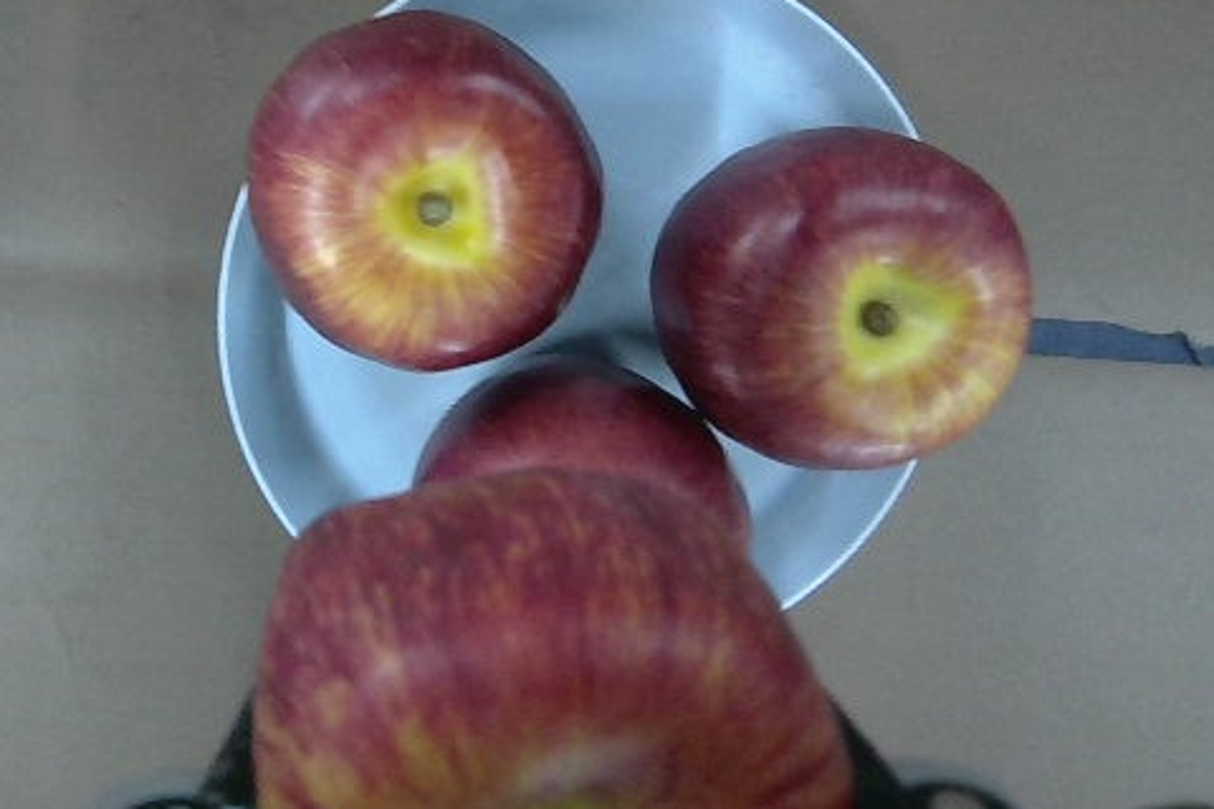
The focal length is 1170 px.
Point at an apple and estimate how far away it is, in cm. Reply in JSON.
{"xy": [843, 274], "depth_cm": 24.1}
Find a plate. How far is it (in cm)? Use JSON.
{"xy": [684, 59], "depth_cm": 29.7}
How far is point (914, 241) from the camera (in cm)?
24.0
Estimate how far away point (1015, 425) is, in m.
0.318
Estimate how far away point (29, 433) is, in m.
0.307
